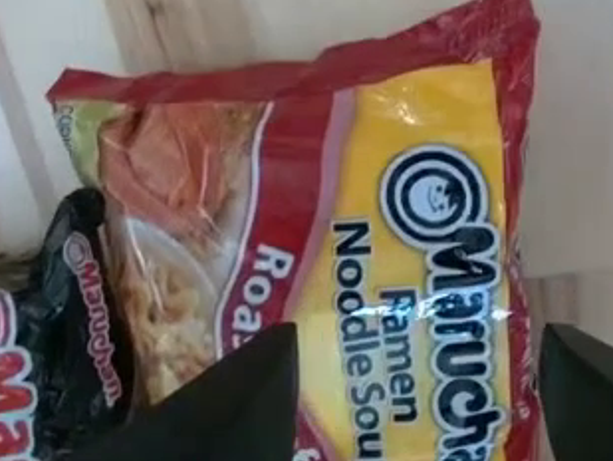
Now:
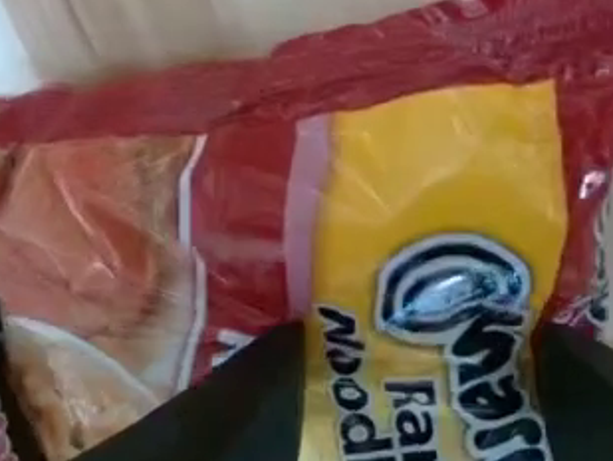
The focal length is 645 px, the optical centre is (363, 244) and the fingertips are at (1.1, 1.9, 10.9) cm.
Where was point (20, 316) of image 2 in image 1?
[131, 218]
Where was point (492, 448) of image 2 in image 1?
[447, 335]
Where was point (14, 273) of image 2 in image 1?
[133, 187]
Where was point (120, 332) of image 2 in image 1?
[197, 233]
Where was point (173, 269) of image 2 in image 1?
[240, 186]
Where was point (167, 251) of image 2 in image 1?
[239, 174]
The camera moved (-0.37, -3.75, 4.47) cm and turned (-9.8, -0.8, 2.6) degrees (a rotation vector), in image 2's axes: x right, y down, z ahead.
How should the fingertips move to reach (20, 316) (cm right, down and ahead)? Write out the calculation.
Same point in image 1: (131, 218)
Lens distortion: small
Without the rotation = (131, 218) rotated by (9.8, 0.8, -2.6) degrees = (133, 117)
Disparity in y = 117 - 316 = -199 px
Pixels from centre = 117 - 244 = -127 px
Depth = (focal length * move down - pixels from centre * move ahead) / disparity = (645 * (-3.75) - (-127) * 4.47) / (-199) = (-2418.75 - (-567.69)) / (-199) = -1851.06 / (-199) = 9.3 cm
Right of the camera = (x - centre x) * depth / focal length = (20 - 363) * 9.3 / 645 = -4.9 cm
Down from the camera = (y - centre y) * depth / focal length = (316 - 244) * 9.3 / 645 = 1.0 cm
Offset = (right, down, depth) - fingertips = (-4.9, 1.0, 9.3) - (1.1, 1.9, 10.9) = (-6.0, -0.9, -1.6) cm
Between the fingers? no
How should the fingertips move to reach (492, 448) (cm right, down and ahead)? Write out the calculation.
Same point in image 1: (447, 335)
Lens distortion: small
Without the rotation = (447, 335) rotated by (9.8, 0.8, -2.6) degrees = (457, 220)
Disparity in y = 220 - 448 = -228 px
Pixels from centre = 220 - 244 = -24 px
Depth = (focal length * move down - pixels from centre * move ahead) / disparity = (645 * (-3.75) - (-24) * 4.47) / (-228) = (-2418.75 - (-107.28)) / (-228) = -2311.47 / (-228) = 10.1 cm
Right of the camera = (x - centre x) * depth / focal length = (492 - 363) * 10.1 / 645 = 2.0 cm
Down from the camera = (y - centre y) * depth / focal length = (448 - 244) * 10.1 / 645 = 3.2 cm
Offset = (right, down, depth) - fingertips = (2.0, 3.2, 10.1) - (1.1, 1.9, 10.9) = (0.9, 1.3, -0.8) cm
Between the fingers? yes
